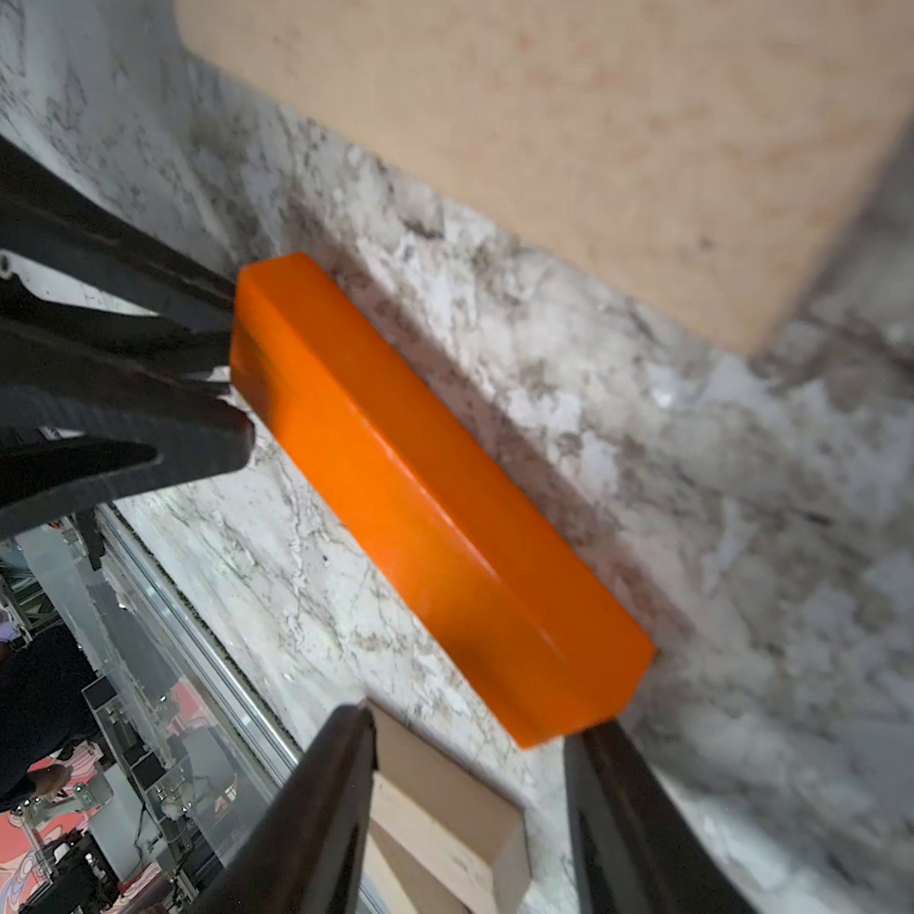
how far ahead along the gripper direction is the loose blocks located at (x=447, y=819)
Answer in a sentence.
The along-axis distance from the fingertips to the loose blocks located at (x=447, y=819) works out to 1.5 cm.
The loose blocks located at (x=447, y=819) sideways from the fingers: how far? Answer in a sentence.
Taken left-right from the claw, the loose blocks located at (x=447, y=819) are located 0.2 cm to the left.
Teleop check: in the wrist view, should I jog up or down to line up with the loose blocks located at (x=447, y=819), and how far? Answer in a sentence.
The TCP, moving up or down in the tool frame to center on the loose blocks located at (x=447, y=819), needs to go 4.8 cm down.
